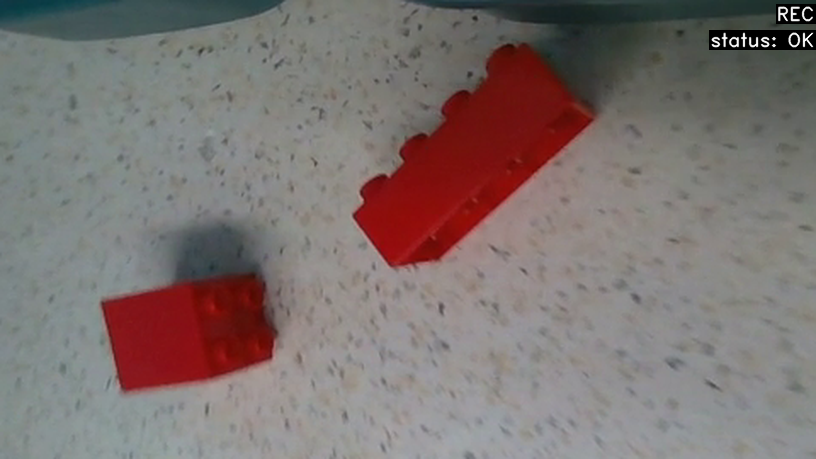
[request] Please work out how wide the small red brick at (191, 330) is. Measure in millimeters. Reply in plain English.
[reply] Best guess: 31 mm.
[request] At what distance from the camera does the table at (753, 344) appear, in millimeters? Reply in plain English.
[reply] I'd say 179 mm.
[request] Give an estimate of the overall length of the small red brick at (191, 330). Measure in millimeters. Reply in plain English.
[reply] Probably 49 mm.
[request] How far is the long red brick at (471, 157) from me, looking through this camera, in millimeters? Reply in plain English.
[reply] 165 mm.
